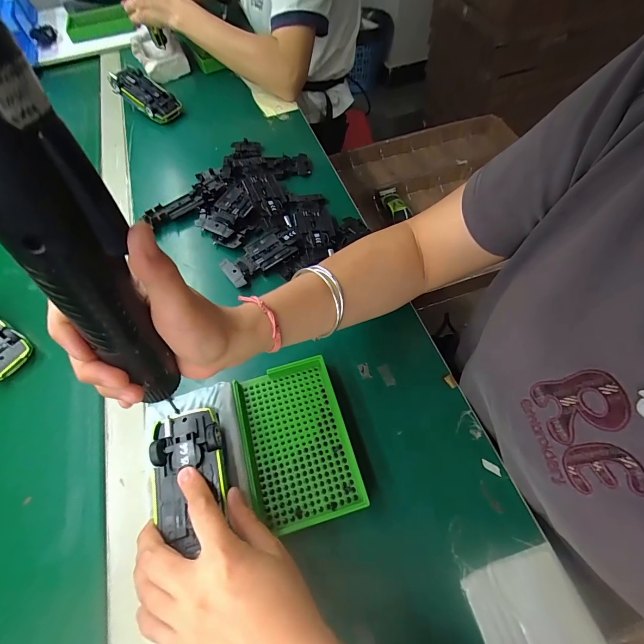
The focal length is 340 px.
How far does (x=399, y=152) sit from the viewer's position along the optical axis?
0.877 metres

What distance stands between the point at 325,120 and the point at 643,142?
809 mm

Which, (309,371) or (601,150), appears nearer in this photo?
(601,150)

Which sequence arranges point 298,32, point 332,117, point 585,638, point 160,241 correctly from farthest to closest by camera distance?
1. point 332,117
2. point 298,32
3. point 160,241
4. point 585,638

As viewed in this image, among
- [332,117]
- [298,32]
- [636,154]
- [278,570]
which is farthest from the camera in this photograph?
[332,117]

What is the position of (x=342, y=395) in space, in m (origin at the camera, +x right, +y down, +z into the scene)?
(0.021, 0.074, 0.348)

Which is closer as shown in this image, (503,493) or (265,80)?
(503,493)

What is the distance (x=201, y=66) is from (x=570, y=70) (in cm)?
115.2

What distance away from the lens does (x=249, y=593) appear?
0.661 feet

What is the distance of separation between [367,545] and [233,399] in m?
0.172

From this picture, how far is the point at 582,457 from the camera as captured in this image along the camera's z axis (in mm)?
198

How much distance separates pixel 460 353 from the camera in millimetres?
378

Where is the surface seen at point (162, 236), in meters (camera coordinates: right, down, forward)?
(-0.223, -0.119, 0.478)

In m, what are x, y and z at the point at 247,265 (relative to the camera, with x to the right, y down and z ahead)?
(-0.091, -0.069, 0.418)

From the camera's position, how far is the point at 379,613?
266 mm

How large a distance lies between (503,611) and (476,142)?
3.224 feet

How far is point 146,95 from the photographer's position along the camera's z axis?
605 mm

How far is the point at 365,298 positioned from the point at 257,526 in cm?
20.2

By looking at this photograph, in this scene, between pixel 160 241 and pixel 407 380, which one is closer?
pixel 407 380

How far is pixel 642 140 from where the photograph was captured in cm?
17.6

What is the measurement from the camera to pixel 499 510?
0.290 metres

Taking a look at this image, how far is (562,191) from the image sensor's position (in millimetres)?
218

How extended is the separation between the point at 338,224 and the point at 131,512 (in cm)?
37.8
